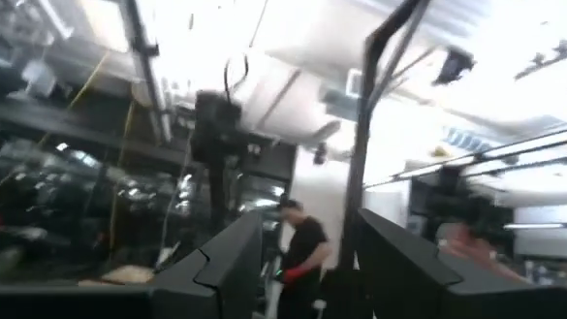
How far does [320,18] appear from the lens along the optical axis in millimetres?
2605

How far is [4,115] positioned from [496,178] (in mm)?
6597

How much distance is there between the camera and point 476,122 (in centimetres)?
344.7

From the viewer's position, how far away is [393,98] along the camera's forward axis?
350.2cm

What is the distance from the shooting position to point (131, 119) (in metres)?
4.627

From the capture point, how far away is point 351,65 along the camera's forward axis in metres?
3.108

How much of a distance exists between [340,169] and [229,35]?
2786mm

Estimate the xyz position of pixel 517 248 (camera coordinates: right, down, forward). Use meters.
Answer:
(3.543, 1.354, 4.694)

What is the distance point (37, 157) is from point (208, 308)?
16.796 ft

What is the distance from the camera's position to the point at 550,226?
450.0cm

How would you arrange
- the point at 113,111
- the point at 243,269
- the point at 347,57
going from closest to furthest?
the point at 243,269 < the point at 347,57 < the point at 113,111

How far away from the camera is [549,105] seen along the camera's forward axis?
2756 millimetres

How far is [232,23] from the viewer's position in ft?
9.152

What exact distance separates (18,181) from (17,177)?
0.055 m

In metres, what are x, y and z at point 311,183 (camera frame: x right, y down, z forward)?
(0.440, 0.383, 4.934)

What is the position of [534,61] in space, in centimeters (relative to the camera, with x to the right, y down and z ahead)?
(192.4, -74.9, 241.0)

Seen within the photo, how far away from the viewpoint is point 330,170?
16.327ft

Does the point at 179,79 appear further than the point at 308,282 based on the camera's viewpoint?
Yes

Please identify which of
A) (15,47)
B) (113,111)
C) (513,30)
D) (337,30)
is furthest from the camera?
(113,111)

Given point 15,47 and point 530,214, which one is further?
point 530,214

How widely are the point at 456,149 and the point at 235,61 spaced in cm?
258.5

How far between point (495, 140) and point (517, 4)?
1926mm

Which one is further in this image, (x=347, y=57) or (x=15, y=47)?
(x=15, y=47)
